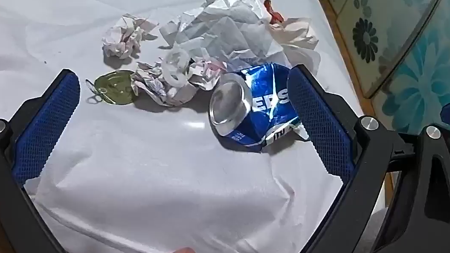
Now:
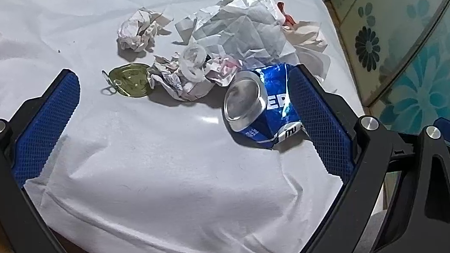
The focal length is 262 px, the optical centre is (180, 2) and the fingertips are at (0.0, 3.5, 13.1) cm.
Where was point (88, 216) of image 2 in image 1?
[77, 225]
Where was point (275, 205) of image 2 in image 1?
[267, 209]
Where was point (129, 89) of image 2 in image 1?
[115, 96]
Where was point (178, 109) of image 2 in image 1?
[164, 115]
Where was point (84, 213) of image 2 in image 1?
[73, 222]
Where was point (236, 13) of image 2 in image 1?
[217, 14]
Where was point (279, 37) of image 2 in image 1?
[264, 36]
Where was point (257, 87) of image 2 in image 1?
[241, 89]
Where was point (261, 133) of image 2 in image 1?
[248, 136]
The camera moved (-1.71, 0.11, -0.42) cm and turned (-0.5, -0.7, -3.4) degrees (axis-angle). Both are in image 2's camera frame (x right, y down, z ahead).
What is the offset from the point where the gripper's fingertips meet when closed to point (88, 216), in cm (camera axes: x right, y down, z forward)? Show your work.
Match in image 1: (77, 225)
Lens distortion: too large to triangulate
Depth by eye ≈ 13.5 cm
Right of the camera ≈ -6.8 cm
Down from the camera ≈ 15.7 cm
From the fingertips = (right, down, depth) - fingertips = (-6.8, 15.7, 13.5) - (0.0, 3.5, 13.1) = (-6.8, 12.2, 0.4) cm
Between the fingers? no
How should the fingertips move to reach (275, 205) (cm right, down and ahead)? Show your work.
Match in image 1: (267, 209)
Lens distortion: too large to triangulate
Depth by eye ≈ 15.3 cm
Right of the camera ≈ 7.6 cm
Down from the camera ≈ 16.3 cm
From the fingertips = (right, down, depth) - fingertips = (7.6, 16.3, 15.3) - (0.0, 3.5, 13.1) = (7.6, 12.8, 2.2) cm
Between the fingers? no
